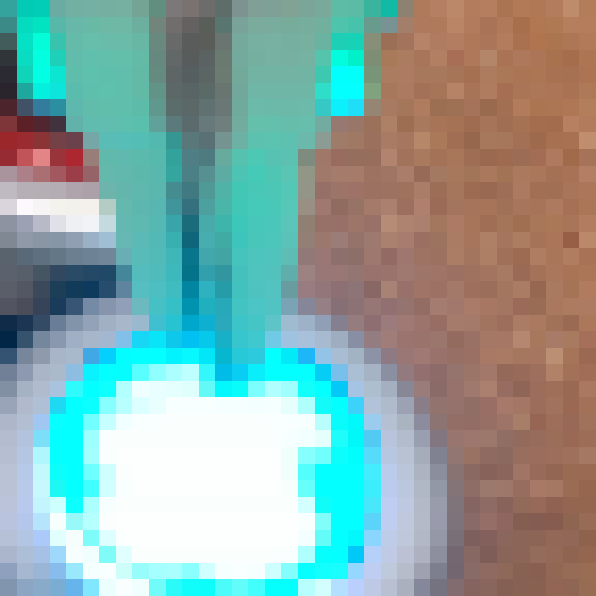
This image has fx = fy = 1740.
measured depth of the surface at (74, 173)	26.1 centimeters
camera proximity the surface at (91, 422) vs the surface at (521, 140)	The surface at (91, 422)
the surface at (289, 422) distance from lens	22.8 centimeters
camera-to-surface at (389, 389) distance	23.9 centimeters
